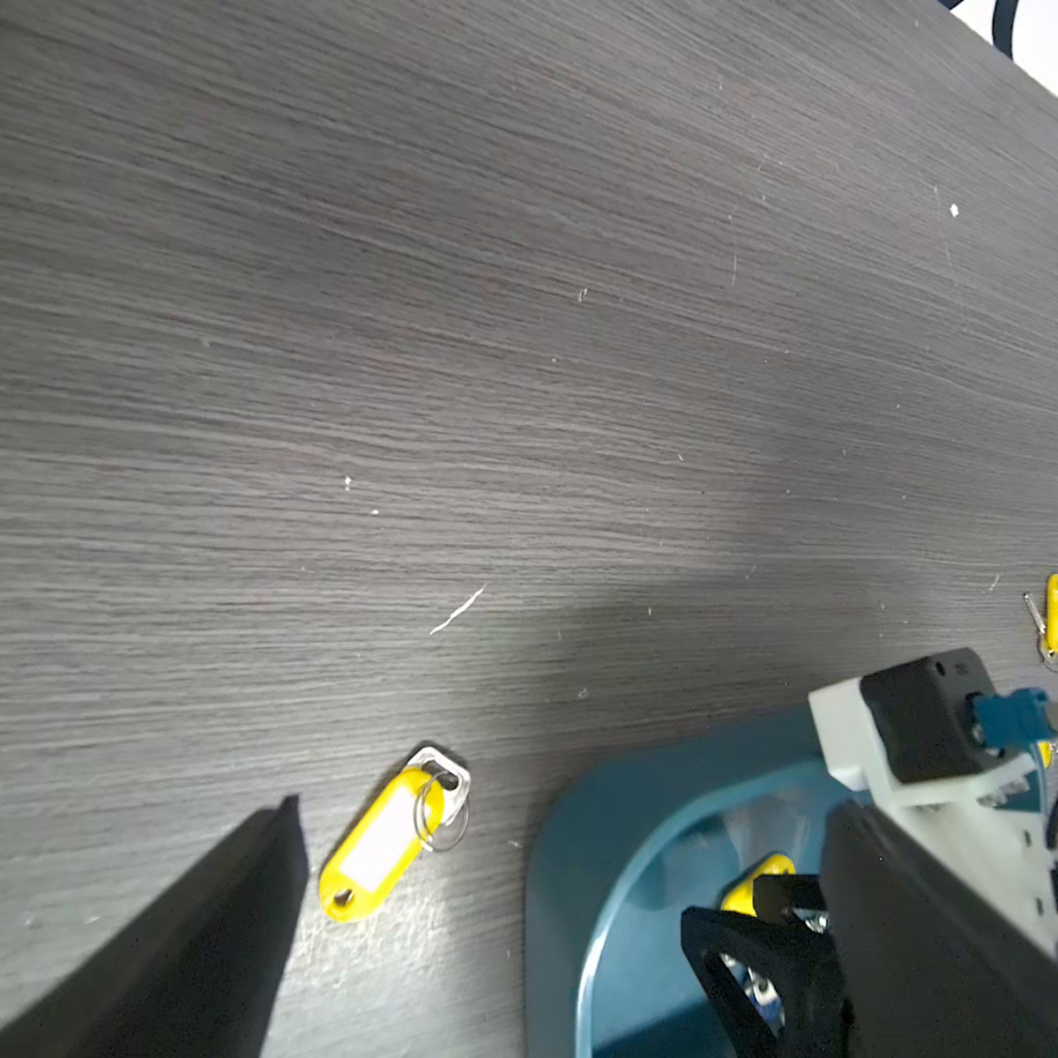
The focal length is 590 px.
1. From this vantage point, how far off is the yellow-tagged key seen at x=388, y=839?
19.7 cm.
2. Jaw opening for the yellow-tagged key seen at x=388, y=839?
2.3 cm.
